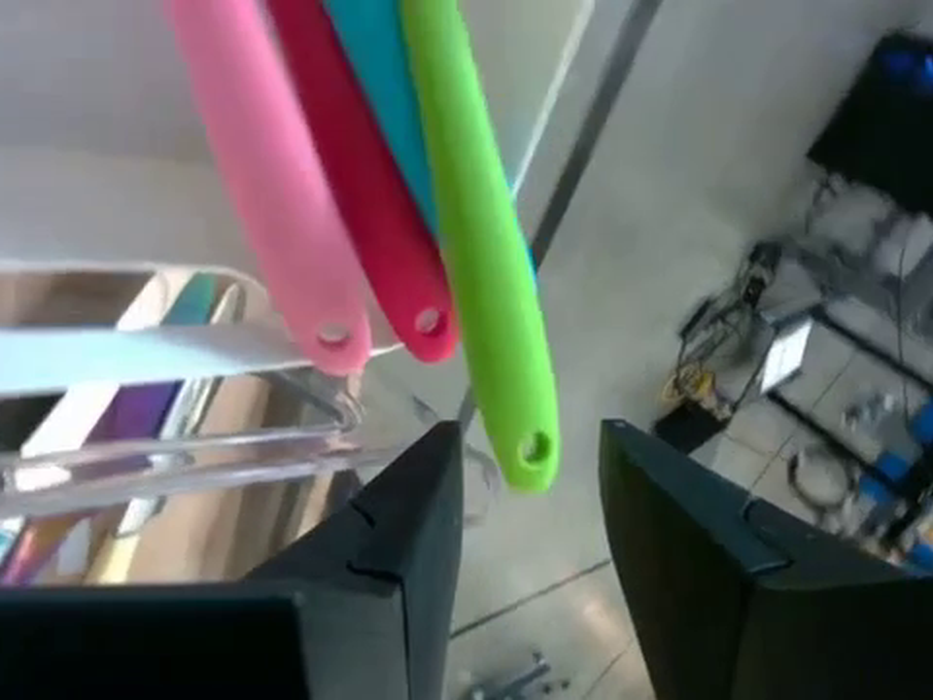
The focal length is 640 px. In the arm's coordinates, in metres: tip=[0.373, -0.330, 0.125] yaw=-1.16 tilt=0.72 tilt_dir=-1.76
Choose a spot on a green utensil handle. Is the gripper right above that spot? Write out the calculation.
Green utensil handle: pixel (483, 242)
Spot straight below the gripper: (505, 414)
Offset right in the picture ~ 0.009 m, after correcting for the viewing angle (in raw pixels, the point is left of the landing spot)
Offset up in the picture ~ 0.023 m
Picture right, in the arm's axes = (cos(yaw), sin(yaw)) = (cos(-1.16), sin(-1.16)) = (0.399, -0.917)
Picture up, in the arm's axes = (-sin(yaw), cos(yaw)) = (0.917, 0.399)
Move = offset right * picture right + offset up * picture up = 0.009 * (0.399, -0.917) + 0.023 * (0.917, 0.399) = (0.025, 0.001) m
New position = tip + move = (0.373, -0.330) + (0.025, 0.001) = (0.398, -0.329) m
Length of the move = sqrt(0.025**2 + 0.001**2) = 0.025 m
Lined up (within 0.02 m)? 0.025 >= 0.02, so no
